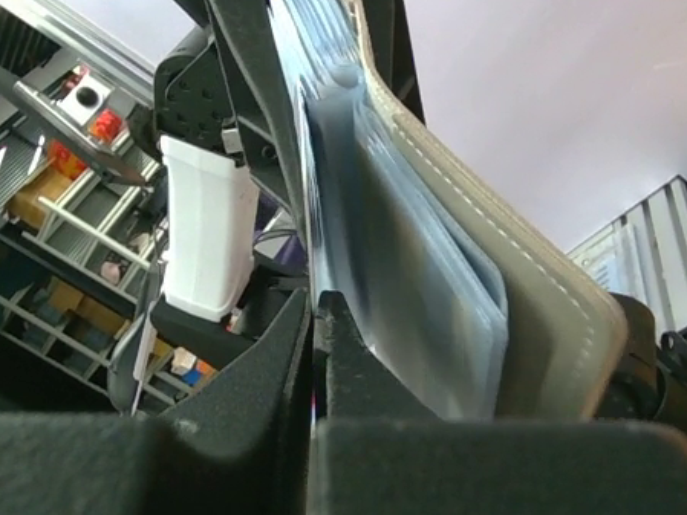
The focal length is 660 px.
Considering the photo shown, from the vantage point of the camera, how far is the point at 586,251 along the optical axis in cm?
76.3

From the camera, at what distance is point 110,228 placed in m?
4.425

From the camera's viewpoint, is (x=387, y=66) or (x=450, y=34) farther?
(x=450, y=34)

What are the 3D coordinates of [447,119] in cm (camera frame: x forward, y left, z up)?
(71.7, -11.5, 15.2)

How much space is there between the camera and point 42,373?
4.535m

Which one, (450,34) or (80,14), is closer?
(450,34)

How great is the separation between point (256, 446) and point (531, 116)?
0.682 meters

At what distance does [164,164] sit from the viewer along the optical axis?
419 millimetres

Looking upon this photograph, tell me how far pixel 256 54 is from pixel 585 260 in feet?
2.071

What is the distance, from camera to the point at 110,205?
4.516 m

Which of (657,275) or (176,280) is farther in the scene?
(657,275)

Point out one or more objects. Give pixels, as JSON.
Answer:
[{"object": "sleeves", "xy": [403, 252]}]

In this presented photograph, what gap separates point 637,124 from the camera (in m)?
0.666

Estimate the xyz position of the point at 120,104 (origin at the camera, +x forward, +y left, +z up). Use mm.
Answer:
(773, 265, 182)

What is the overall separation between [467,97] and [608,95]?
0.141m

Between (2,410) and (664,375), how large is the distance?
4.273 meters

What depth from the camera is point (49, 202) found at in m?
4.250

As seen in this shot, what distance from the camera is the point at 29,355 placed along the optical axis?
14.879 ft
